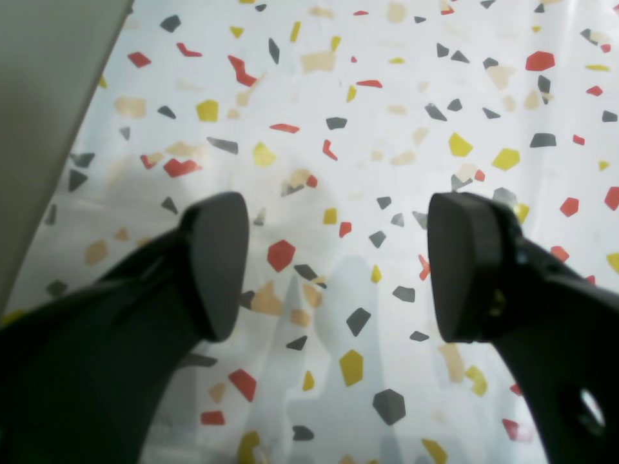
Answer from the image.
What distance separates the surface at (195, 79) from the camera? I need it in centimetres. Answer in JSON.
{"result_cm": 19.1}

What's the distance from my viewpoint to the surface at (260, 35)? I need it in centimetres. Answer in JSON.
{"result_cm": 19.6}

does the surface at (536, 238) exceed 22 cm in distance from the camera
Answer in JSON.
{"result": false}

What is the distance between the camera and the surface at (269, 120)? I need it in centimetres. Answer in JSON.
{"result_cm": 18.7}

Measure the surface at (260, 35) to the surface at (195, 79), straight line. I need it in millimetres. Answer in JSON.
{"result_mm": 44}

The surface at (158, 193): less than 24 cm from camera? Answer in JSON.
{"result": true}

